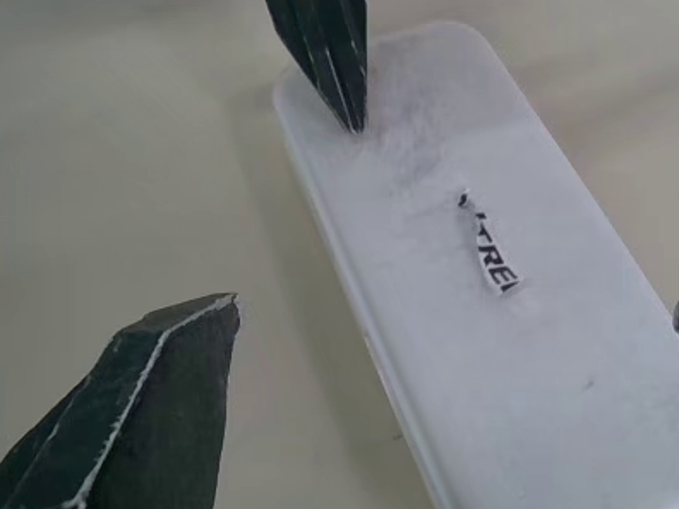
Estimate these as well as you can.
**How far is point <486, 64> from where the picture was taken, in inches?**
Depth: 9.7 inches.

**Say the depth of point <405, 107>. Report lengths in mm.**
The camera is 240 millimeters from point <405, 107>.

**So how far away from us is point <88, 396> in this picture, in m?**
That's 0.069 meters.

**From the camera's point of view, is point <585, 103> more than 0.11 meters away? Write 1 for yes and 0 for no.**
1

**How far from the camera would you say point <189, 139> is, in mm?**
Estimated at 269 millimeters.

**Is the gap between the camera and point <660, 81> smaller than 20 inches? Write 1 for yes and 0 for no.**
1

